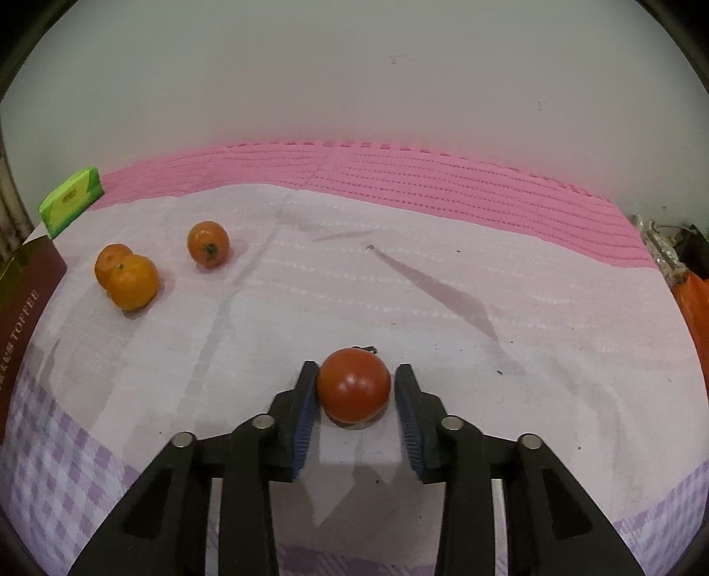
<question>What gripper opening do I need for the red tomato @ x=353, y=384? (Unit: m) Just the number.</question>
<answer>0.029</answer>
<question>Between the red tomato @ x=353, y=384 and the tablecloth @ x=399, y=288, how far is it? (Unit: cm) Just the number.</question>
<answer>7.1</answer>
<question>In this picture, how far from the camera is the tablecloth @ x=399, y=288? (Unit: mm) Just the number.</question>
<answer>153</answer>
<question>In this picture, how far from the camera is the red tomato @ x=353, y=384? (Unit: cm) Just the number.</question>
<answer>9.8</answer>
